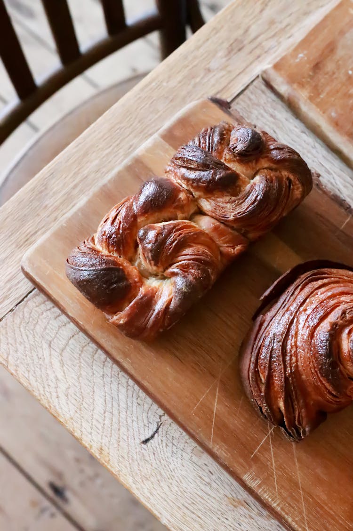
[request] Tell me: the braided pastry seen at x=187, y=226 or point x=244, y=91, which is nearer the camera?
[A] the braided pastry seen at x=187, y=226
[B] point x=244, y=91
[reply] [A] the braided pastry seen at x=187, y=226
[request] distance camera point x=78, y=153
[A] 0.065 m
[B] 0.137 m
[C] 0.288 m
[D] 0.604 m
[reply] [D] 0.604 m
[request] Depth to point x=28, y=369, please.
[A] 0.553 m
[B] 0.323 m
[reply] [A] 0.553 m
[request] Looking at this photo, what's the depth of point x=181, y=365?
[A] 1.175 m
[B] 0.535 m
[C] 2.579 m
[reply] [B] 0.535 m
